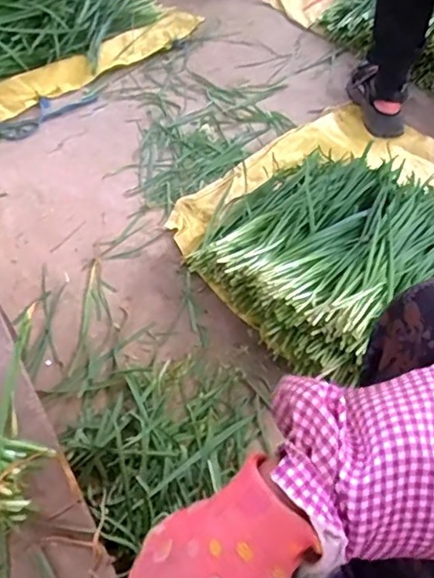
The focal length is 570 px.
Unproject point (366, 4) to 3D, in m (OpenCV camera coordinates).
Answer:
(0.352, -0.669, 1.289)

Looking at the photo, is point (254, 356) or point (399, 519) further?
point (254, 356)

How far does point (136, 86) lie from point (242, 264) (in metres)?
0.615

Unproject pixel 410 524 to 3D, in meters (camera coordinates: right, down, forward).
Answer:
(0.097, 0.117, 0.292)

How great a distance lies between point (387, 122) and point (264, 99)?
0.262 m

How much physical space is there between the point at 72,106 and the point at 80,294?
0.482m

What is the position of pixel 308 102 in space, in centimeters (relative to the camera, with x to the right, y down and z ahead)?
(19.3, -39.3, 117.7)

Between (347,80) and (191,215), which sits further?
(347,80)

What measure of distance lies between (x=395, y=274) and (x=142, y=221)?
44.4cm

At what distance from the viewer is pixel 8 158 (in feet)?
3.581

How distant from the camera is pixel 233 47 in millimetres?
1332

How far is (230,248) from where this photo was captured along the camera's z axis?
0.837 meters

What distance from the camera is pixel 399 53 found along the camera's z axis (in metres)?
0.999

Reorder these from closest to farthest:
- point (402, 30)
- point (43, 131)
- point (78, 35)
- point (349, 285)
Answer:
point (349, 285) → point (402, 30) → point (43, 131) → point (78, 35)

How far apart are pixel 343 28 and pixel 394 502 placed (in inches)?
50.19

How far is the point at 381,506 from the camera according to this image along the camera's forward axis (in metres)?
0.283

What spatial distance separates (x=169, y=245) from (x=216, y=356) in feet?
0.731

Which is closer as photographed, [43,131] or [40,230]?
[40,230]

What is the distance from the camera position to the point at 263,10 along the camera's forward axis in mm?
1404

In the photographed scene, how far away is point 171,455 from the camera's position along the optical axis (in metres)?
0.721

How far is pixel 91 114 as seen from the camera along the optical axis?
1.161 meters

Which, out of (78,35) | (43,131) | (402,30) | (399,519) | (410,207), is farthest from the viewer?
(78,35)

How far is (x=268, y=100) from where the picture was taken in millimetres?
1198
